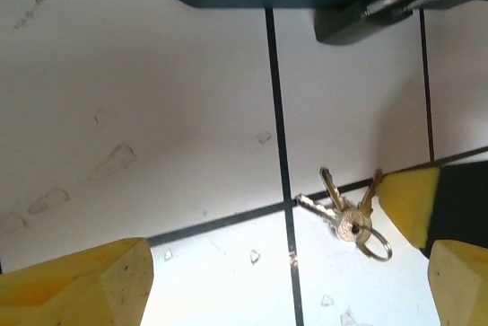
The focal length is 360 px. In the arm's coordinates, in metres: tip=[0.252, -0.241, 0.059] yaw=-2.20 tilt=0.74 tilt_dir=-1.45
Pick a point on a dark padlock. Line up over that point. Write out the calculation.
Dark padlock: pixel (359, 20)
Where the gripper would land: (217, 219)
Error right in the image ≈ 0.047 m
Error up in the image ≈ 0.078 m
Image right, in the arm's axes = (cos(yaw), sin(yaw)) = (cos(-2.20), sin(-2.20)) = (-0.589, -0.808)
Image up, in the arm's axes = (-sin(yaw), cos(yaw)) = (0.808, -0.589)
Move = error right * image right + error up * image up = 0.047 * (-0.589, -0.808) + 0.078 * (0.808, -0.589) = (0.035, -0.084) m
Target = tip + move = (0.252, -0.241) + (0.035, -0.084) = (0.287, -0.325) m
Distance to move = sqrt(0.035^2 + (-0.084)^2) = 0.091 m
Lined up to begin with (within 0.02 m)? 0.091 >= 0.02, so no
